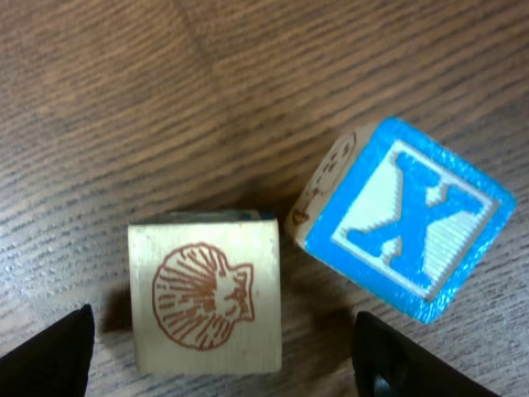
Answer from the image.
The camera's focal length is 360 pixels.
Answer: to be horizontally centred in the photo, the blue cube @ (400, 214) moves left.
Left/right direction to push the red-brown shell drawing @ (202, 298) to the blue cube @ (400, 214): right.
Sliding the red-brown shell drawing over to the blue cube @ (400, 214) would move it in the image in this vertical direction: up.
